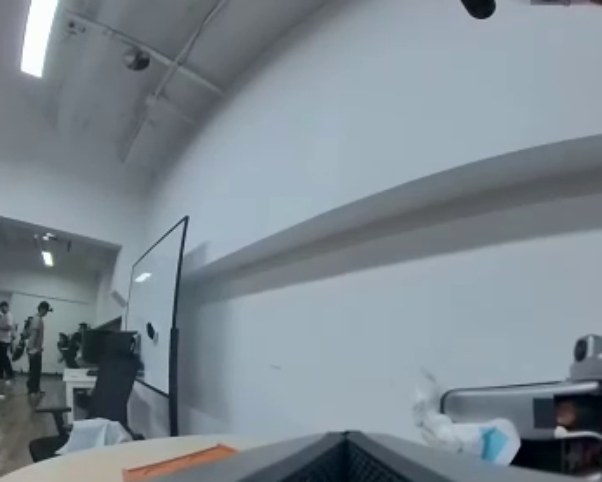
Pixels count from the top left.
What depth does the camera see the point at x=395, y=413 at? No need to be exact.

~24 inches.

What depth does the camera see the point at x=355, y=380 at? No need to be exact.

~29 inches.

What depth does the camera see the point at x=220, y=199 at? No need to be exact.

~58 inches.

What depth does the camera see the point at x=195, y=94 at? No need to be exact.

~87 inches.

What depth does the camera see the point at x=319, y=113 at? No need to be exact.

~42 inches.

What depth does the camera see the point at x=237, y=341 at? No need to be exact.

~49 inches.

